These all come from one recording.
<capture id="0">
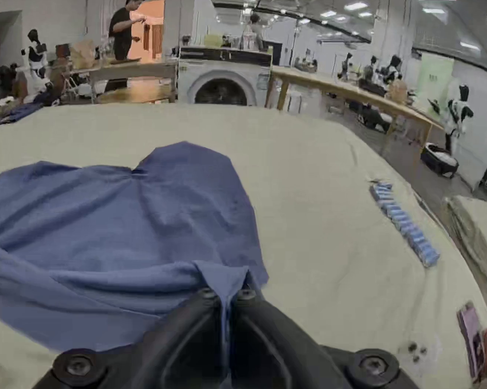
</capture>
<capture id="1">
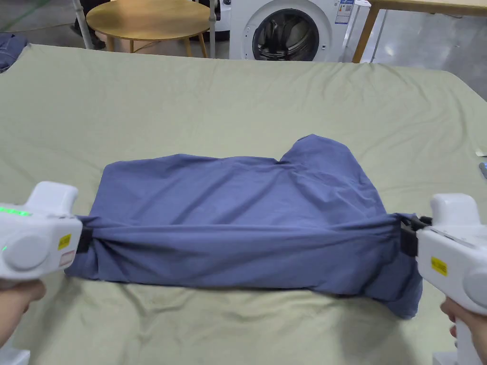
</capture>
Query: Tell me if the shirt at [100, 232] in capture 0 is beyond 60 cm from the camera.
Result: no
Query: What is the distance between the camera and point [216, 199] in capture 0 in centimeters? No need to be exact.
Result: 34 cm
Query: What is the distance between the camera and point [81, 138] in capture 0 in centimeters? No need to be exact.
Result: 50 cm
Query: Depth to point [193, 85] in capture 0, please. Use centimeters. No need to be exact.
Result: 120 cm
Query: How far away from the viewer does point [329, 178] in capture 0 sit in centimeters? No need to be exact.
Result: 50 cm
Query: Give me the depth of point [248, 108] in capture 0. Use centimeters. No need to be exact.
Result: 90 cm
